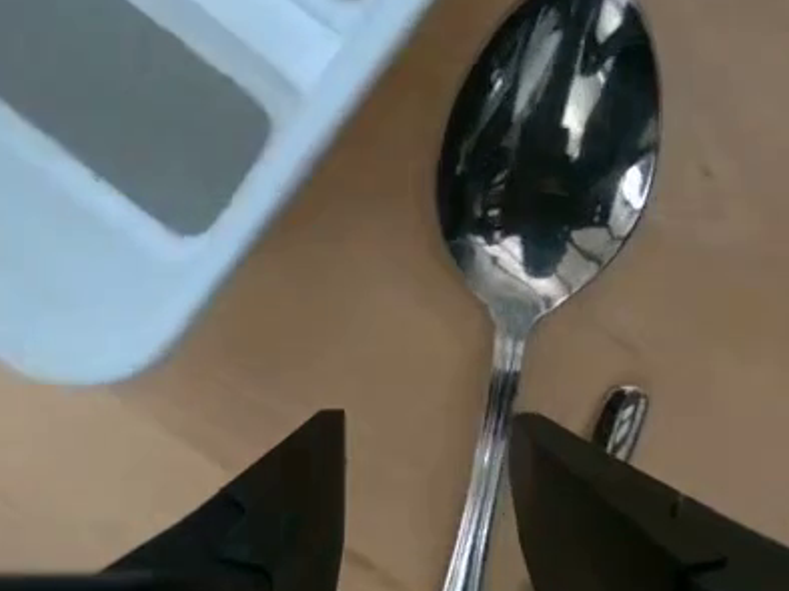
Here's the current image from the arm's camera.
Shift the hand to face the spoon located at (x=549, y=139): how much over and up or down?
2.3 cm to the right, 4.6 cm up
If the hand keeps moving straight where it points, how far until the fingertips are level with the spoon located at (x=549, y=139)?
3.2 cm
